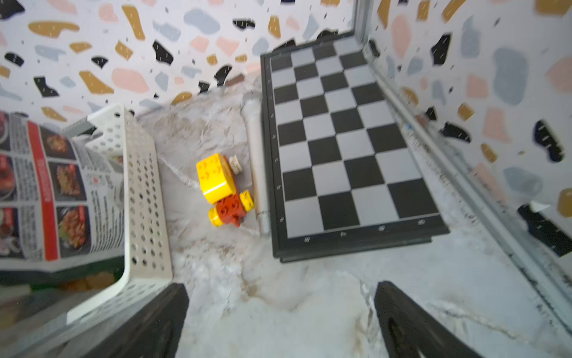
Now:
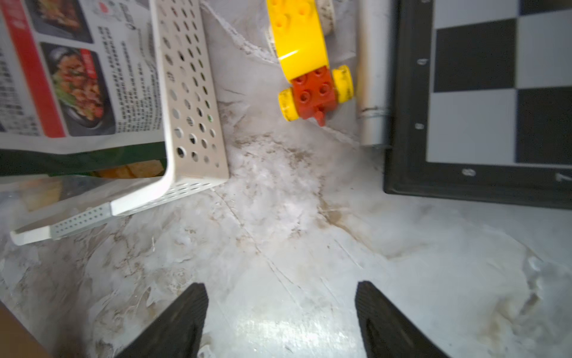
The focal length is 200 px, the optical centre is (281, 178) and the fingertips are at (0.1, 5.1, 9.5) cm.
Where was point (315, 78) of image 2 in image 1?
[229, 199]
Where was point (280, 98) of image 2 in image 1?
[209, 213]
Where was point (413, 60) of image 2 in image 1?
[274, 186]
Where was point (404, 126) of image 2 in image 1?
[274, 220]
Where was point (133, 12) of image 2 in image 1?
[113, 178]
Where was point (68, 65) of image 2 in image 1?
[69, 216]
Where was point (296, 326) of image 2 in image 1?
out of view
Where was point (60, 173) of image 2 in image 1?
[39, 288]
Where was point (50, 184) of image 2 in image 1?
[12, 307]
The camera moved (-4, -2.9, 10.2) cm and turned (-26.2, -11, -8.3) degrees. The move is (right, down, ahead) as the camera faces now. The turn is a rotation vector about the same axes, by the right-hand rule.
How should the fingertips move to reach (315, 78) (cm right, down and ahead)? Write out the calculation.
In image 1: (229, 199)
Lens distortion: small
With the camera's turn undone = (229, 199) rotated by (26.2, 11, 8.3) degrees = (271, 100)
Parallax in x = 271 − 315 = -44 px
Pixels from centre = 271 − 281 = -10 px
Depth = (focal length × move right − pixels from centre × move ahead) / parallax = (200 × (-4) − (-10) × 10.2) / (-44) = (-800 − (-102)) / (-44) = -698 / (-44) = 15.9 cm
Right of the camera ≈ 2.7 cm
Down from the camera ≈ -7.4 cm
From the fingertips = (right, down, depth) − fingertips = (2.7, -7.4, 15.9) − (0.1, 5.1, 9.5) = (2.6, -12.5, 6.4) cm
Between the fingers? no
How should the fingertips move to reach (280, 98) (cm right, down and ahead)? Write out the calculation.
In image 1: (209, 213)
Lens distortion: small
With the camera's turn undone = (209, 213) rotated by (26.2, 11, 8.3) degrees = (251, 112)
Parallax in x = 251 − 280 = -29 px
Pixels from centre = 251 − 281 = -30 px
Depth = (focal length × move right − pixels from centre × move ahead) / parallax = (200 × (-4) − (-30) × 10.2) / (-29) = (-800 − (-306)) / (-29) = -494 / (-29) = 17.0 cm
Right of the camera ≈ -0.1 cm
Down from the camera ≈ -6.3 cm
From the fingertips = (right, down, depth) − fingertips = (-0.1, -6.3, 17.0) − (0.1, 5.1, 9.5) = (-0.2, -11.4, 7.5) cm
Between the fingers? no
